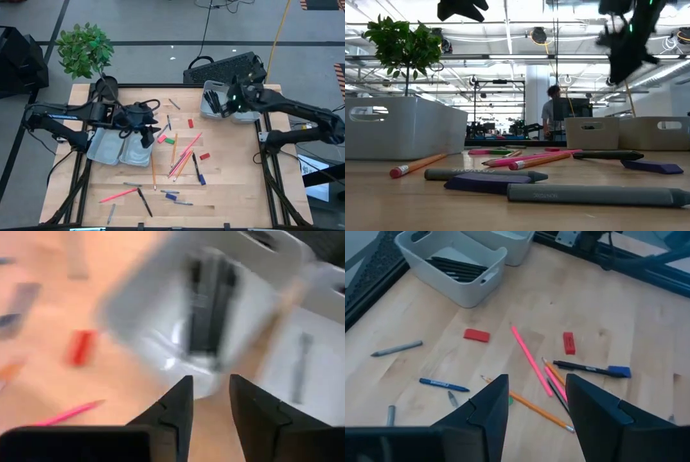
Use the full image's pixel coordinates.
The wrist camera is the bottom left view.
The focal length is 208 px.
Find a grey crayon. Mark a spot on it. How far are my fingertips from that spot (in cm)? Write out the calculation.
Where the fingertips would meet: at (210, 383), depth ≈ 10.9 cm
Grey crayon: at (301, 368), depth ≈ 26.2 cm
Ahead = object depth - fingertip depth = 26.2 - 10.9 = 15.3 cm
Right of the fingertips ≈ 13.1 cm
Down from the fingertips ≈ 0.8 cm
Distance = sqrt(ahead^2 + right^2 + down^2) = sqrt(15.3^2 + 13.1^2 + 0.8^2) = 20.2 cm
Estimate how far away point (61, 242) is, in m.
0.313
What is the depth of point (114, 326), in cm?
22.6
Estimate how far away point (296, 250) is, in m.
0.214
